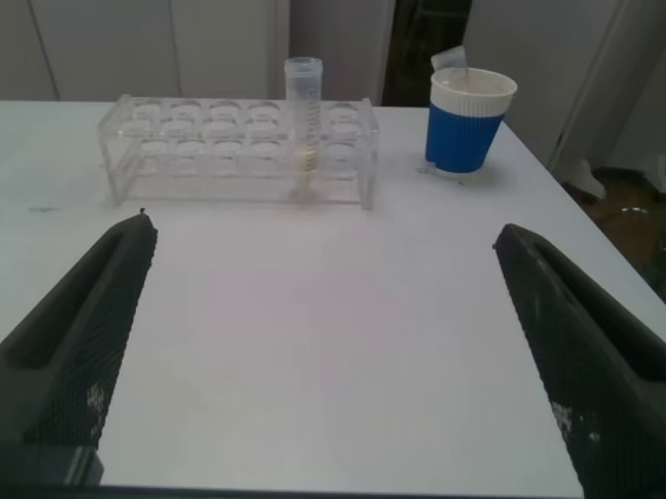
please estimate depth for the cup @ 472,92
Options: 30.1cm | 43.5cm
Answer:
43.5cm
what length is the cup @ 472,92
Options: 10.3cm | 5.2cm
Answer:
10.3cm
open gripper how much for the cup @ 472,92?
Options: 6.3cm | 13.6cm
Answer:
6.3cm
